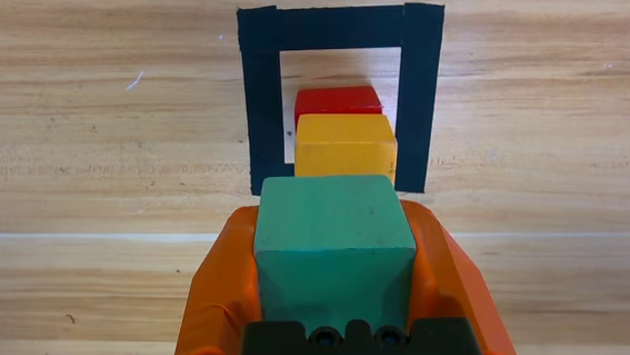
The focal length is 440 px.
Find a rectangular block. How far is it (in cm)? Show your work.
Position in the image: (336, 244)
Edges: (255, 254), (415, 254)
Span in pixels = 415 - 255 = 160 px
Real span: about 4.1 cm
Distance from the camera = focal length * real span / span in pixels = 440 * 4.1 / 160 = 11.3 cm
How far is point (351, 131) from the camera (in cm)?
17.2
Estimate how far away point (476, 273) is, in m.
0.107
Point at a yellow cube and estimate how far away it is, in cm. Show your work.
Position in the image: (336, 144)
Edges: (295, 142), (396, 149)
Span in pixels = sqrt((396 - 295)^2 + (149 - 142)^2) = 101 px
Real span: about 3.8 cm
Distance from the camera = focal length * real span / span in pixels = 440 * 3.8 / 101 = 16.6 cm
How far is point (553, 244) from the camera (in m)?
0.270
